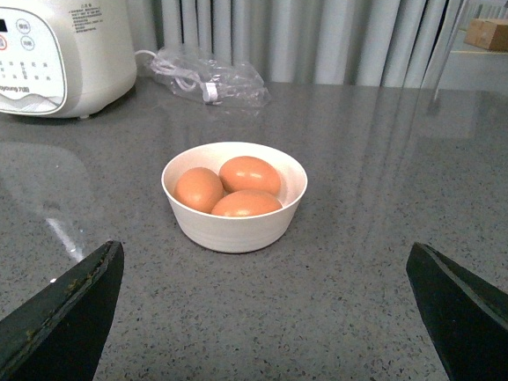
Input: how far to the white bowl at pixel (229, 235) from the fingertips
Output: Approximately 0.154 meters.
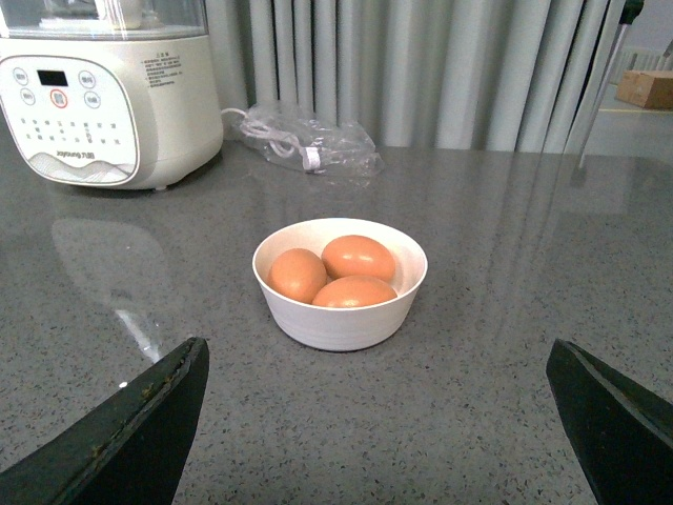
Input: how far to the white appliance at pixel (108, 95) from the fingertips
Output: Approximately 0.431 meters.
